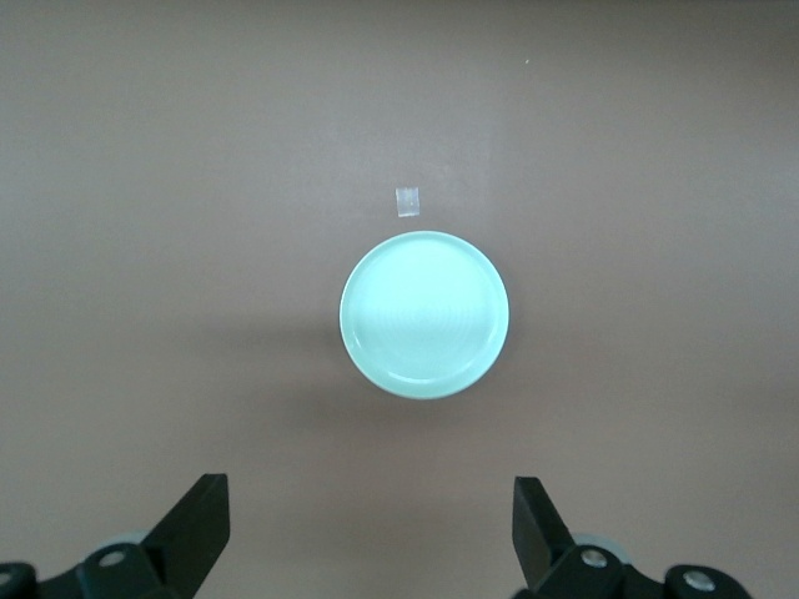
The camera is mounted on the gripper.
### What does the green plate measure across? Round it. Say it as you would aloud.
nineteen centimetres

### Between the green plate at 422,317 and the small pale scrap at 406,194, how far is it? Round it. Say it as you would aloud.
fourteen centimetres

